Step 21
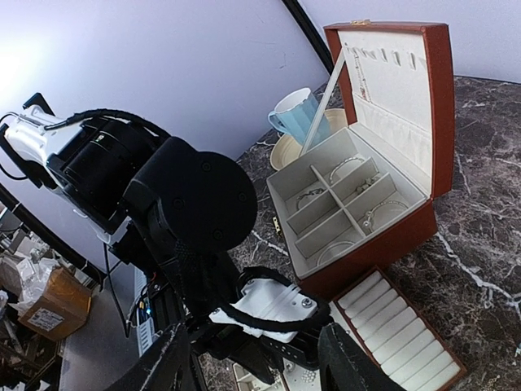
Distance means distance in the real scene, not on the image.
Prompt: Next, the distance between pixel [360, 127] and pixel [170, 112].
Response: Roughly 51.4 cm.

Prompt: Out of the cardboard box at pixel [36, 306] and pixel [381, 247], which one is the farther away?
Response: The cardboard box at pixel [36, 306].

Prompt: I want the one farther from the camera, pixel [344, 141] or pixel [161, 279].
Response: Pixel [161, 279].

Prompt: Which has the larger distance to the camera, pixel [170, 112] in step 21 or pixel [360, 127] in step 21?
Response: Pixel [170, 112] in step 21.

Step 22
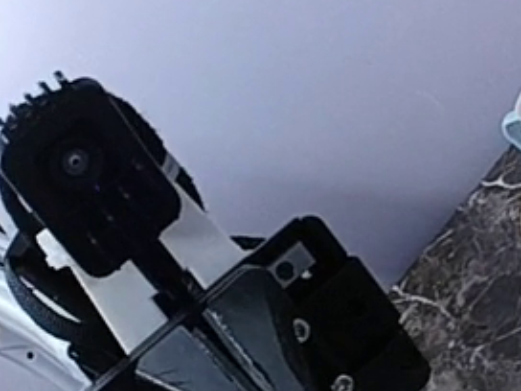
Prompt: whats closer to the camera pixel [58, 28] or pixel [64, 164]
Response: Pixel [64, 164].

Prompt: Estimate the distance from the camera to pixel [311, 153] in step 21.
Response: Roughly 45.6 cm.

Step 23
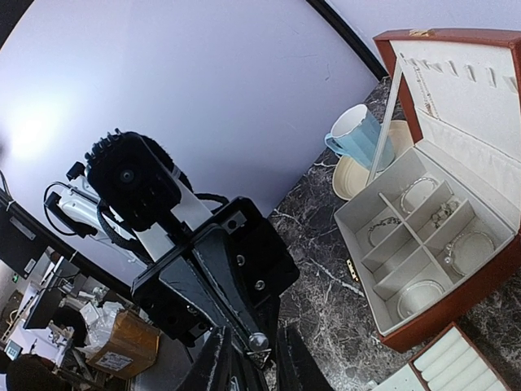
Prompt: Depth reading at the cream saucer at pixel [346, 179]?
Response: Roughly 54.8 cm.

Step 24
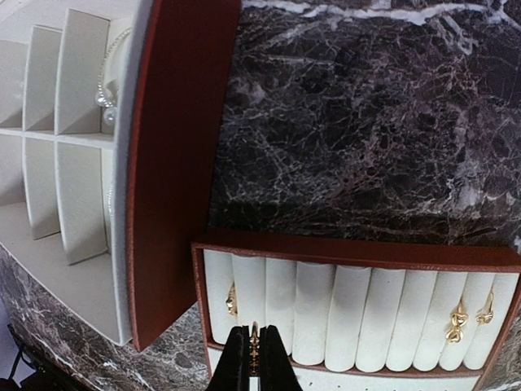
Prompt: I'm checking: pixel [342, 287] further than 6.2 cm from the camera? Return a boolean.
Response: True

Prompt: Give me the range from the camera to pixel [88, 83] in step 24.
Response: Roughly 14.1 cm.

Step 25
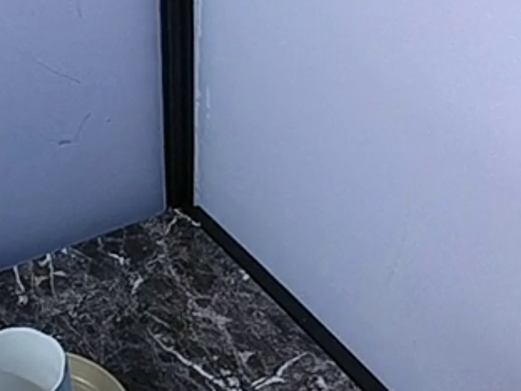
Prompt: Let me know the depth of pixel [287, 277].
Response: Roughly 64.6 cm.

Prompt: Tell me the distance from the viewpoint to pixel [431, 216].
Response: Roughly 45.0 cm.

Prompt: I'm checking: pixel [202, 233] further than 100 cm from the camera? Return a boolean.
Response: False

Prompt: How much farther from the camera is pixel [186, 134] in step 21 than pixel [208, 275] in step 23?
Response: 62.0 cm.

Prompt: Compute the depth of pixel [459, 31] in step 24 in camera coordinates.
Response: Roughly 8.6 cm.

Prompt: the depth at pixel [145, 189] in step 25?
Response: Roughly 77.2 cm.

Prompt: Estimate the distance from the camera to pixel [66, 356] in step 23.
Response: Roughly 261.5 cm.

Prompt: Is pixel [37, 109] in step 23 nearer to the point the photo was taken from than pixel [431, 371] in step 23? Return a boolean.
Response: False

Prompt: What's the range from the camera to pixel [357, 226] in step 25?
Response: Roughly 52.8 cm.

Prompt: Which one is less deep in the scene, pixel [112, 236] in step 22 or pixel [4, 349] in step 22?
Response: Pixel [112, 236] in step 22.

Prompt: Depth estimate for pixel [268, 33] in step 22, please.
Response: Roughly 74.4 cm.

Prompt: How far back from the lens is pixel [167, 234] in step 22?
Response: Roughly 21.0 cm.

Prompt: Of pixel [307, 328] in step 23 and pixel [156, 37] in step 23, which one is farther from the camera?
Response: Pixel [156, 37] in step 23.

